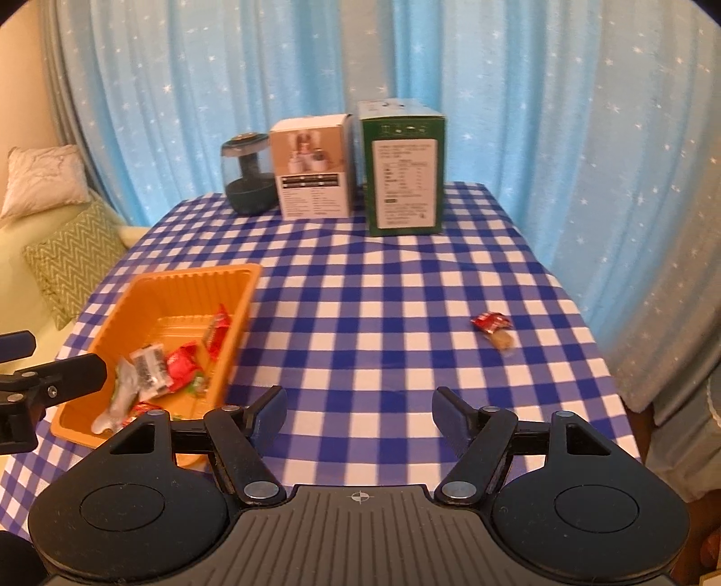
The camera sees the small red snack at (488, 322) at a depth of 385 millimeters.
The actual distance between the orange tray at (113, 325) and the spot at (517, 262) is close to 589 millimeters.
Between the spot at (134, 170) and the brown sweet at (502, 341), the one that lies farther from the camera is the spot at (134, 170).
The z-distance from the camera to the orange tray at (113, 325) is 361 millimeters.
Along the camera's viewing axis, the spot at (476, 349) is 374 millimeters out.
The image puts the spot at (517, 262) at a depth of 479 millimeters.
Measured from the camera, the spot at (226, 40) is 648 millimeters away.
